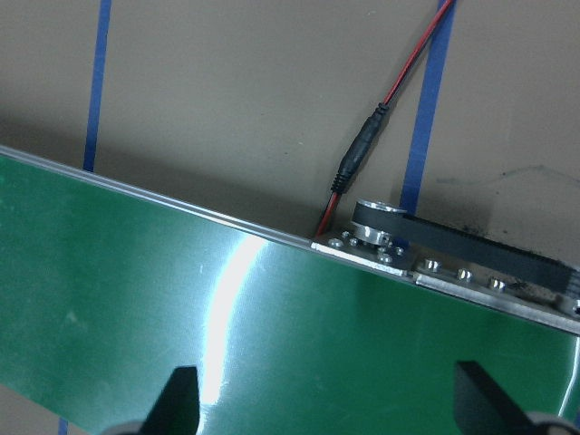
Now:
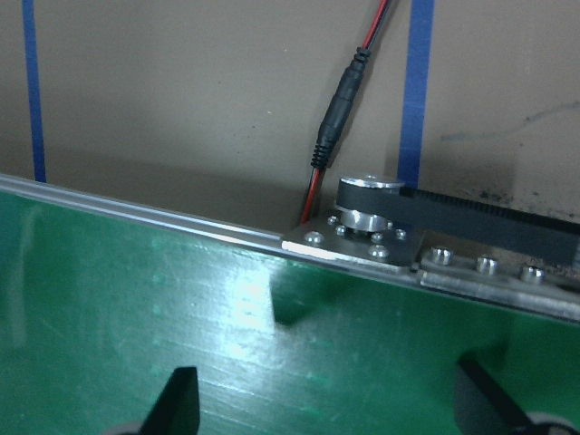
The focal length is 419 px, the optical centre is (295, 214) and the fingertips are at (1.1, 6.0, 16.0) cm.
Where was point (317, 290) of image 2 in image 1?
[335, 281]
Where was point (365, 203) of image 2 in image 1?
[376, 221]
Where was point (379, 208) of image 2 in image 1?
[386, 226]
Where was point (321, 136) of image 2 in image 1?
[342, 167]
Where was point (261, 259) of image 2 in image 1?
[293, 254]
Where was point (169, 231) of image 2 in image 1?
[216, 225]
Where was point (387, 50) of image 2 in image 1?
[401, 108]
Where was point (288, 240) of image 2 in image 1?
[316, 242]
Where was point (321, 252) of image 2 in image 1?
[341, 253]
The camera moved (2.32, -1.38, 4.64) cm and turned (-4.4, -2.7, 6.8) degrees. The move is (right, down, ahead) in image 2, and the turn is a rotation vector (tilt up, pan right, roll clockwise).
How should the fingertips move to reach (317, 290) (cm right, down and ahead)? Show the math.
Match in image 1: (335, 281)
Lens distortion: small
Without the rotation = (335, 281) rotated by (4.4, 2.7, -6.8) degrees = (360, 242)
Disparity in y = 242 - 290 = -48 px
Pixels from centre = 242 - 214 = 28 px
Depth = (focal length * move down - pixels from centre * move ahead) / disparity = (419 * (-1.38) - 28 * 4.64) / (-48) = (-578.22 - 129.92) / (-48) = -708.14 / (-48) = 14.8 cm
Right of the camera = (x - centre x) * depth / focal length = (317 - 295) * 14.8 / 419 = 0.8 cm
Down from the camera = (y - centre y) * depth / focal length = (290 - 214) * 14.8 / 419 = 2.7 cm
From the fingertips = (right, down, depth) - fingertips = (0.8, 2.7, 14.8) - (1.1, 6.0, 16.0) = (-0.3, -3.3, -1.2) cm
Is that point where the fingertips would close? no
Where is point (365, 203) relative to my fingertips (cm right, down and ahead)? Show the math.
Match in image 1: (376, 221)
Lens distortion: small
Without the rotation = (376, 221) rotated by (4.4, 2.7, -6.8) degrees = (395, 178)
Disparity in x = 395 - 365 = 30 px
Pixels from centre = 395 - 295 = 100 px
Depth = (focal length * move right - pixels from centre * move ahead) / disparity = (419 * 2.32 - 100 * 4.64) / 30 = (972.08 - 464) / 30 = 508.08 / 30 = 16.9 cm
Right of the camera = (x - centre x) * depth / focal length = (365 - 295) * 16.9 / 419 = 2.8 cm
Down from the camera = (y - centre y) * depth / focal length = (203 - 214) * 16.9 / 419 = -0.4 cm
From the fingertips = (right, down, depth) - fingertips = (2.8, -0.4, 16.9) - (1.1, 6.0, 16.0) = (1.7, -6.4, 0.9) cm
Is that point where the fingertips would close? no
